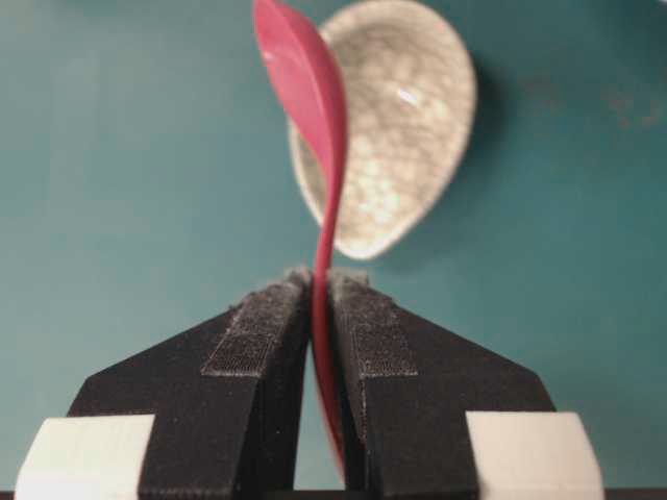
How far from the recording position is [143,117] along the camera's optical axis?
0.267m

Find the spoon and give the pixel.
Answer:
(309, 83)

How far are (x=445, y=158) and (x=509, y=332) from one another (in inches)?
2.94

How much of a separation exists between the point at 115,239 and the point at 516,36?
6.84 inches

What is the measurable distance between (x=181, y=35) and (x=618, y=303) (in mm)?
196

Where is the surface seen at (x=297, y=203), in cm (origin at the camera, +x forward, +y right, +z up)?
(26.5, -1.2, 2.2)

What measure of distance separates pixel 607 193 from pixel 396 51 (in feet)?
0.310

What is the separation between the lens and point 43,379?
11.19 inches

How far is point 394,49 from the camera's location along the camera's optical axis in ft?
0.769

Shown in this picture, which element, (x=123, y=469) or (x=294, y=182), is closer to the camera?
(x=123, y=469)

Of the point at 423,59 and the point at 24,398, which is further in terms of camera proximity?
the point at 24,398

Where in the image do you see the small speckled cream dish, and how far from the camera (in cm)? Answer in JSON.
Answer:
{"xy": [401, 124], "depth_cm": 24.9}

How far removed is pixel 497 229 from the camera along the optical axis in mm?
258

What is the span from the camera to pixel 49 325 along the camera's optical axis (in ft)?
0.922

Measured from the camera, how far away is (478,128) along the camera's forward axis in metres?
0.254

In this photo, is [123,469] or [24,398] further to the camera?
[24,398]

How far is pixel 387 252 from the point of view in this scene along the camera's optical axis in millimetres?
263

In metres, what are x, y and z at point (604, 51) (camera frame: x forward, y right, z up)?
(0.246, 0.100, 0.076)

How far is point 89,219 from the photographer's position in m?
0.274
